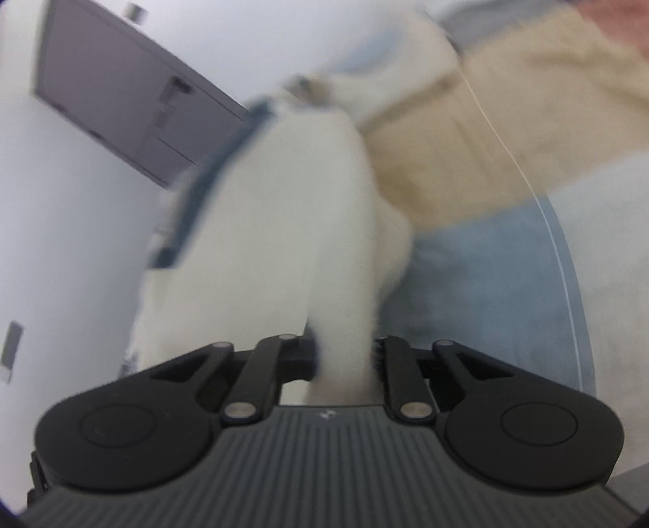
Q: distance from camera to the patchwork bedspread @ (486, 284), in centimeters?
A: Approx. 16 cm.
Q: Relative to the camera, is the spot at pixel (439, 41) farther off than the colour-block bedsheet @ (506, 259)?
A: Yes.
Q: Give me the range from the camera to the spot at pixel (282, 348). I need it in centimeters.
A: Approx. 9 cm.
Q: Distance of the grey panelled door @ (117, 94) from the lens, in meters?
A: Approx. 1.17 m.
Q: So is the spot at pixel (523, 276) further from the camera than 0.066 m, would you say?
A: Yes.
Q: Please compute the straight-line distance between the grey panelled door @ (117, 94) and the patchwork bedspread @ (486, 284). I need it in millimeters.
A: Approx. 1821 mm.
